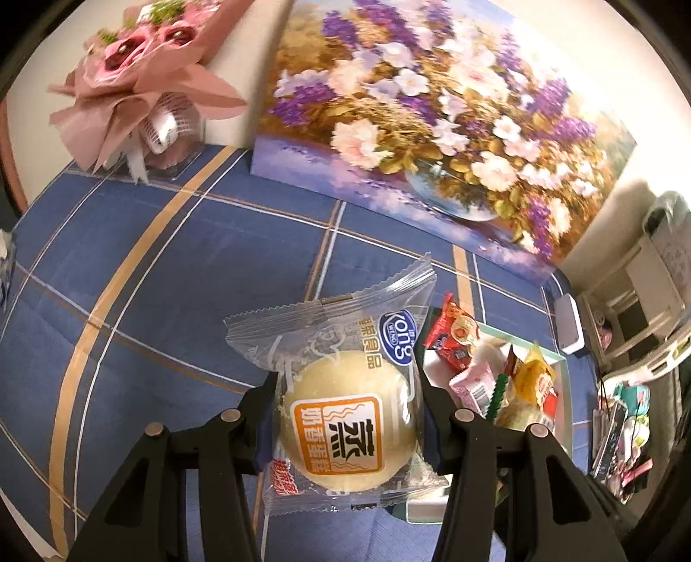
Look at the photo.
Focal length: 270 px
<question>Which is nearest the camera out of the point at column 511, row 410 and the point at column 543, row 327?</question>
<answer>the point at column 511, row 410</answer>
<question>Need depth of the point at column 556, row 180 from the camera. In metres, please.</question>
<answer>0.295 m</answer>
<question>Estimate the camera's range to the point at column 483, row 293. In metres, please.</question>
<answer>0.375 m</answer>
<question>How far off is the point at column 565, row 349 from whoever took this picture, in metres?</question>
<answer>0.359 m</answer>
